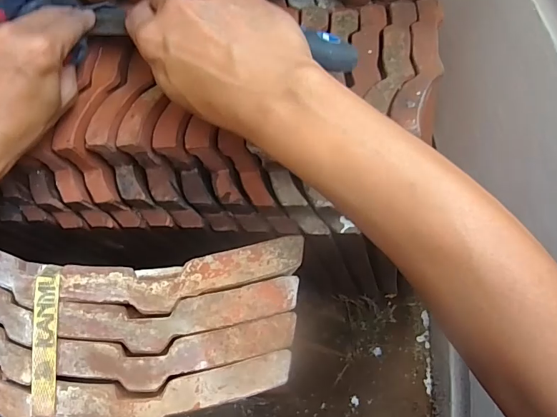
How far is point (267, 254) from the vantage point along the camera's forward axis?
0.853 ft

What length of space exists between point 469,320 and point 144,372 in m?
0.17

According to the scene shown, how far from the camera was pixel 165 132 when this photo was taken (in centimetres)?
29.7

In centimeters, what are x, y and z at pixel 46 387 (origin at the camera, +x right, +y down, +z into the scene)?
(-12.7, 10.0, 20.6)

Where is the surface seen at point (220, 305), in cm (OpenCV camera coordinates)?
(-3.2, 5.5, 24.5)

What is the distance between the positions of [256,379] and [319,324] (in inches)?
13.19

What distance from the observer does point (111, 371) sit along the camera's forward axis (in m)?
0.22

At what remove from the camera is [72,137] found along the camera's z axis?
27.8 centimetres

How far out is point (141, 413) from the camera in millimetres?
215

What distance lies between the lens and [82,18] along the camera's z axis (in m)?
0.26

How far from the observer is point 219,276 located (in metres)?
0.25

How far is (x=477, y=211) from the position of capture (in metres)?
0.19

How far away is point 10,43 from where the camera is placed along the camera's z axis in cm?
20.3

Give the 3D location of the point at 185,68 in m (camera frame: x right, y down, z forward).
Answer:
(-0.047, -0.078, 0.231)

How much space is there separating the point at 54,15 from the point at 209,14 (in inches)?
4.00
